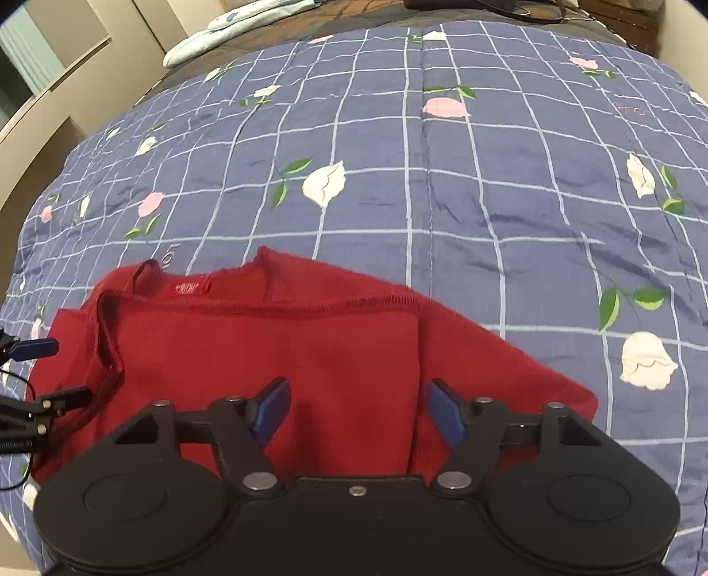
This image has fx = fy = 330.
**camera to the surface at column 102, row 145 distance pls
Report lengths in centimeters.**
53.4 centimeters.

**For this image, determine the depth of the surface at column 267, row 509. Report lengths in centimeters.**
4.7 centimeters.

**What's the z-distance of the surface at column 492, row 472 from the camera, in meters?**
0.057 meters.

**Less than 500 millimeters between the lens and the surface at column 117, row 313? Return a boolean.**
True

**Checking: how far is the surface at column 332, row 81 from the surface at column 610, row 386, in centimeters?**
44.0 centimeters.

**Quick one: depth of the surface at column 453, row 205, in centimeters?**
23.7 centimeters.

